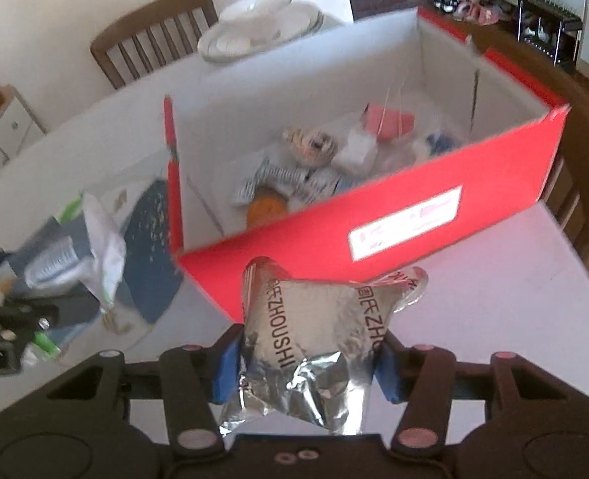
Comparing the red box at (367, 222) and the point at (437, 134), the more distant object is the point at (437, 134).
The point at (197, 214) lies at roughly 0.269 metres from the camera.
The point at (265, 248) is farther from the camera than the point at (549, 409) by 0.155 metres.
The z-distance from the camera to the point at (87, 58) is 1.026 metres.
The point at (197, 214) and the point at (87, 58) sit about 1.158 metres from each other.
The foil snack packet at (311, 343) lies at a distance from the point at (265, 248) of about 0.105 metres.
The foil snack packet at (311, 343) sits 0.110 metres from the camera.
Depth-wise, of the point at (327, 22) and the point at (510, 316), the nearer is the point at (510, 316).
